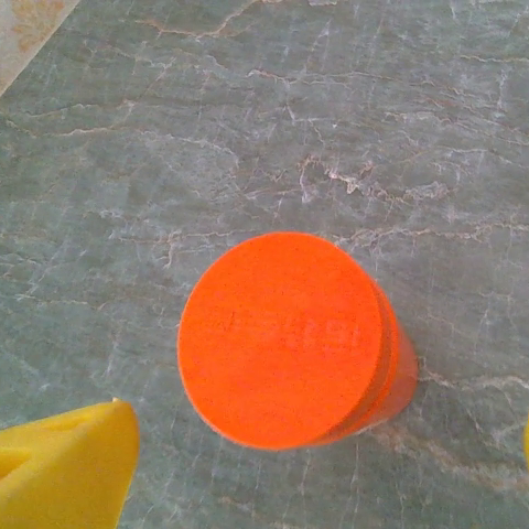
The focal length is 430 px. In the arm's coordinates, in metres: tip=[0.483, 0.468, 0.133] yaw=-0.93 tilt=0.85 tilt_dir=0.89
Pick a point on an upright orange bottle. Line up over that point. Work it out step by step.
Upright orange bottle: at (282, 336)
Going straight down, the gripper lands at: (331, 422)
Offset right in the image ≈ -0.010 m
Offset up in the image ≈ 0.018 m
Image right, in the arm's axes = (cos(yaw), sin(yaw)) = (cos(-0.93), sin(-0.93)) = (0.598, -0.802)
Image up, in the arm's axes = (-sin(yaw), cos(yaw)) = (0.802, 0.598)
Move = offset right * image right + offset up * image up = -0.010 * (0.598, -0.802) + 0.018 * (0.802, 0.598) = (0.008, 0.019) m
Goal = tip + move = (0.483, 0.468) + (0.008, 0.019) = (0.491, 0.487) m
Distance to move = sqrt(0.008^2 + 0.019^2) = 0.021 m
Already lined up (within 0.02 m)? 0.021 >= 0.02, so no
